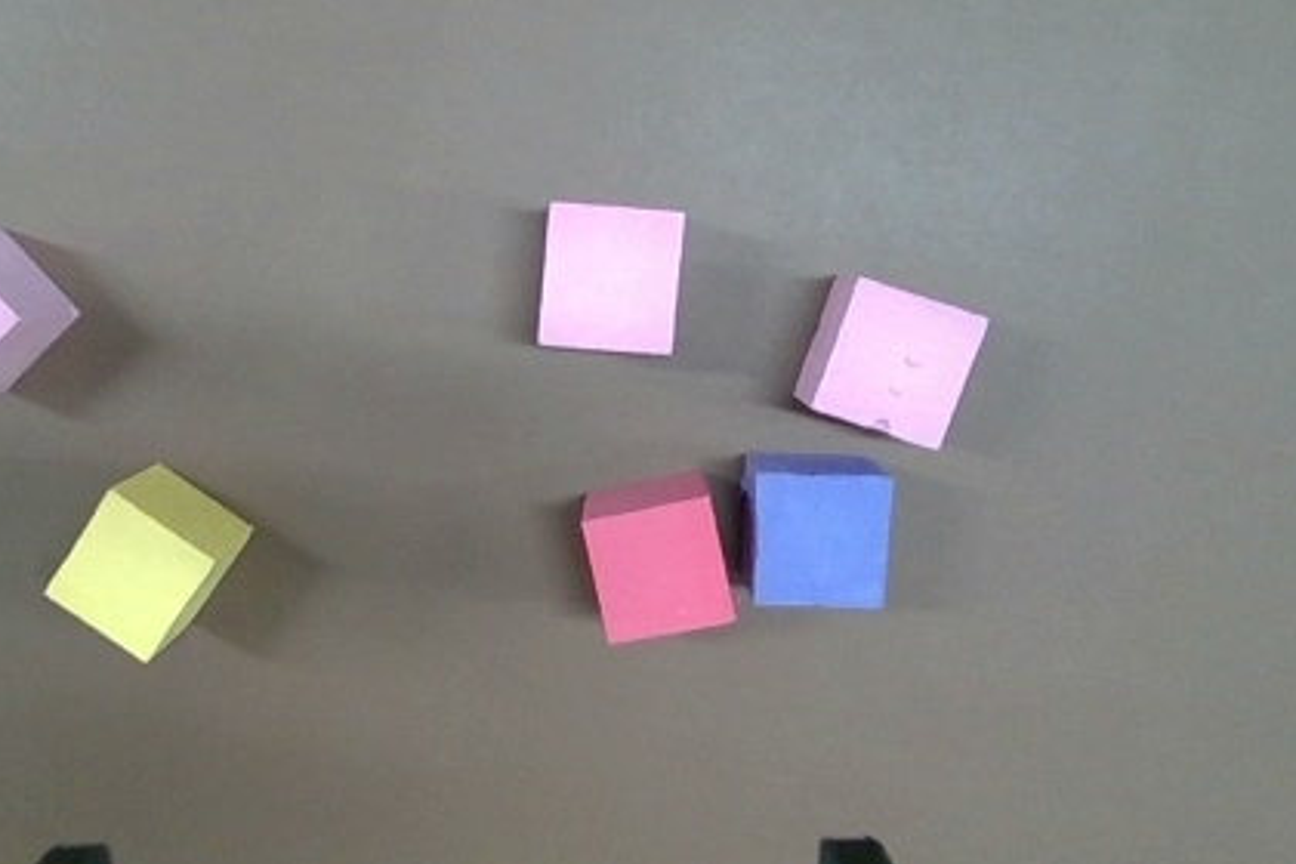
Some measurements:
Operator: width of the yellow block located at <155, 547> less than 4 centimeters?
Robot: no
Operator: Which way must the yellow block located at <155, 547> move to reach the pink block located at <890, 362>, left or right?
Robot: right
Operator: With the pink cube located at <649, 532> as the goal, is the required motion of the yellow block located at <155, 547> to the left or to the right in the image?
Robot: right
Operator: If the robot picked up the yellow block located at <155, 547> and carried it over to the pink block located at <890, 362>, would it move up or down in the image?
Robot: up
Operator: Does the pink cube located at <649, 532> come in narrower than 3.9 centimeters?
Robot: no
Operator: Does the pink block located at <890, 362> need to move down or up in the image so that it reaches the pink cube located at <649, 532>?
Robot: down
